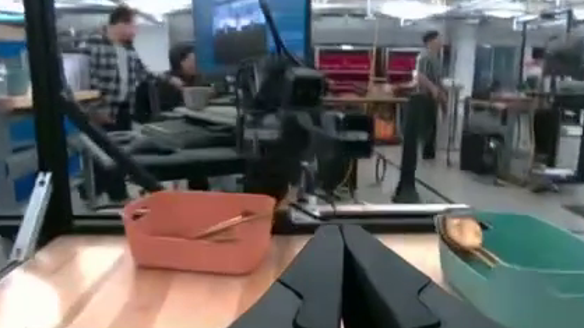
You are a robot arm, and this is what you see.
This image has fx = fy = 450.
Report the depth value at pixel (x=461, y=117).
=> Approx. 16.0 feet.
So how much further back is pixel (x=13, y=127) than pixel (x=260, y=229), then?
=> Approx. 5.7 feet.
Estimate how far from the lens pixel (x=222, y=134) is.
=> Approx. 4.3 feet.
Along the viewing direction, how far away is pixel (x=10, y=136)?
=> Approx. 7.7 feet.
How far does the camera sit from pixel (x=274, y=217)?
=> Approx. 2.6 feet.
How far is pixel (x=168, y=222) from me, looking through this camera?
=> Approx. 2.4 feet.
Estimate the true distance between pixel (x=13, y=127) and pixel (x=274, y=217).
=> Approx. 7.0 feet.
